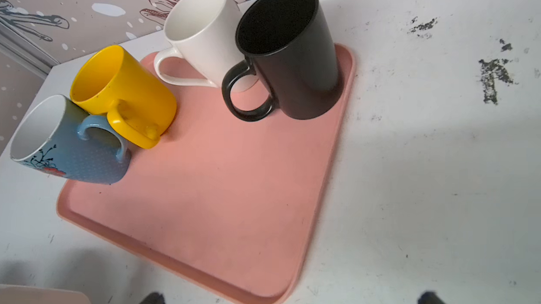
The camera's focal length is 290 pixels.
Q: Determine the physical width of the blue-handled floral mug located at (x=66, y=143). Report lengths in centimeters. No need to be exact. Format: JSON
A: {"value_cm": 7}
Q: Not the pixel distance, the real one: how far is the blue-handled floral mug located at (x=66, y=143) from the salmon-pink rectangular tray located at (x=210, y=208)? Report lengths in centimeters. No need to be exact. Format: JSON
A: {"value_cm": 17}
Q: How far away from the viewer does the salmon-pink rectangular tray sit? Report lengths in centimeters. No need to be exact. Format: JSON
A: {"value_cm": 31}
